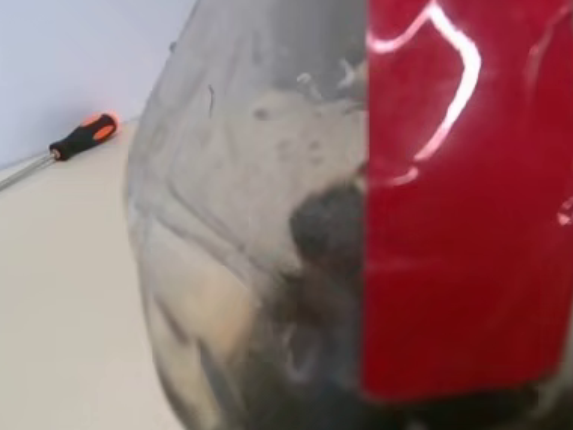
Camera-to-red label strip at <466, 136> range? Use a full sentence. The camera sees the red label strip at <466, 136> at a depth of 0.076 m.
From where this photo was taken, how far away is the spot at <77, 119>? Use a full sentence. The camera depth at the spot at <77, 119> is 0.679 m.
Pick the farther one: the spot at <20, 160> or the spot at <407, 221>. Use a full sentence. Of the spot at <20, 160> and the spot at <407, 221>, the one farther from the camera is the spot at <20, 160>.
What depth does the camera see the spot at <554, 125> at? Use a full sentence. The range from the camera to the spot at <554, 125> is 0.078 m.
